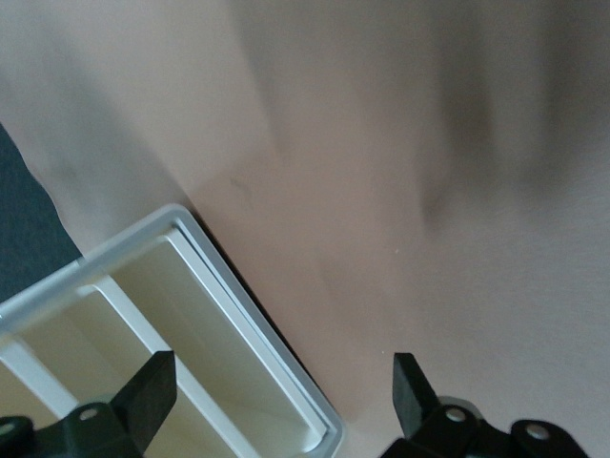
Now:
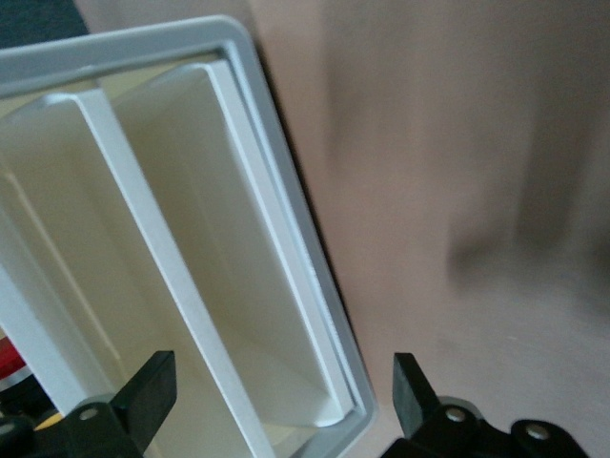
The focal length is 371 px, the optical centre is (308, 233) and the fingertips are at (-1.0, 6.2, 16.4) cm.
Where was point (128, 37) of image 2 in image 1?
[119, 242]
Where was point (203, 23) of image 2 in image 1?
[160, 216]
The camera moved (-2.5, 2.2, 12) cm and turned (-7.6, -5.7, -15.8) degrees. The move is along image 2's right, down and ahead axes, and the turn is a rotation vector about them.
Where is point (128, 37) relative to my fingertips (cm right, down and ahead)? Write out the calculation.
Match in image 1: (119, 242)
Lens distortion: small
Corrected for the turn = (119, 242) rotated by (7.6, 5.7, 15.8) degrees = (172, 148)
Shift in y = 148 - 37 = 111 px
Pixels from centre = 148 - 233 = -85 px
Depth = (focal length × move down - pixels from centre × move ahead) / shift = (371 × 2.2 - (-85) × 12) / 111 = (816.2 - (-1020)) / 111 = 1836.2 / 111 = 16.5 cm
Right of the camera ≈ -8.2 cm
Down from the camera ≈ -8.8 cm
From the fingertips = (right, down, depth) - fingertips = (-8.2, -8.8, 16.5) - (-1.0, 6.2, 16.4) = (-7.2, -15.0, 0.1) cm
Would closing now pinch that exact spot? no
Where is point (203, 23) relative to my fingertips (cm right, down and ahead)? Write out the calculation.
Match in image 1: (160, 216)
Lens distortion: small
Corrected for the turn = (160, 216) rotated by (7.6, 5.7, 15.8) degrees = (215, 134)
Shift in y = 134 - 23 = 111 px
Pixels from centre = 134 - 233 = -99 px
Depth = (focal length × move down - pixels from centre × move ahead) / shift = (371 × 2.2 - (-99) × 12) / 111 = (816.2 - (-1188)) / 111 = 2004.2 / 111 = 18.1 cm
Right of the camera ≈ -5.2 cm
Down from the camera ≈ -10.4 cm
From the fingertips = (right, down, depth) - fingertips = (-5.2, -10.4, 18.1) - (-1.0, 6.2, 16.4) = (-4.2, -16.6, 1.7) cm
Would closing now pinch that exact spot? no
